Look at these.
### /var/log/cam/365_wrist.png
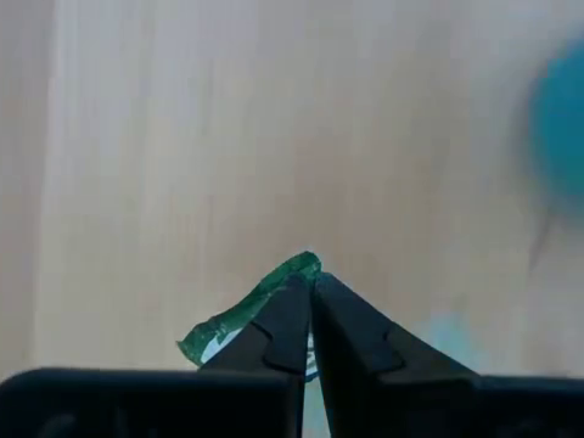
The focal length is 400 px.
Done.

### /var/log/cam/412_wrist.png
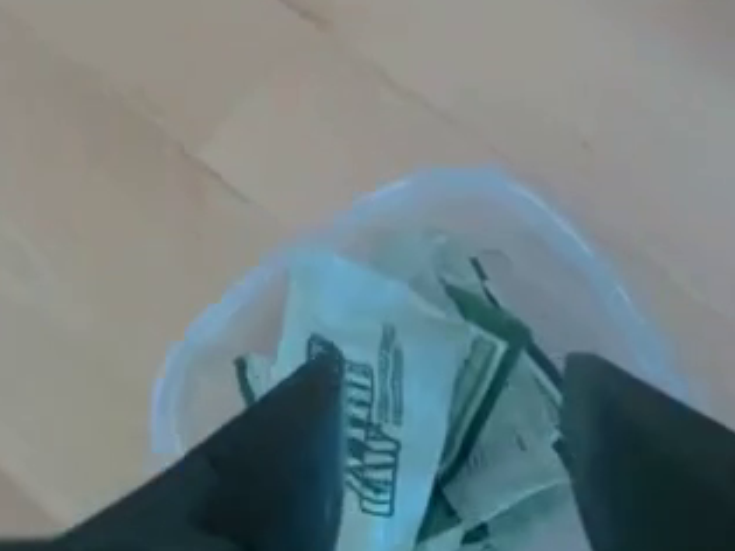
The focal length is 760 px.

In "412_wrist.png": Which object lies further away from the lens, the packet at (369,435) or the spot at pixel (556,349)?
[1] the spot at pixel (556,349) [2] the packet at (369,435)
1

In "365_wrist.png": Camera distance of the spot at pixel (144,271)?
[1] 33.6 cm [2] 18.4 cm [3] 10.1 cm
2

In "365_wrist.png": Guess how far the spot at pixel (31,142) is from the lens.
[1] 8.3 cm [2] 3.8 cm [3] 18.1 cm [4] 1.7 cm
3

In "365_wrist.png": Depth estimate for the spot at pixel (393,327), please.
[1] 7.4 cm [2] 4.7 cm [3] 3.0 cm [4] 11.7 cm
1

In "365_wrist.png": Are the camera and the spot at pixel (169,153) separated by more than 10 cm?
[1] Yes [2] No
1

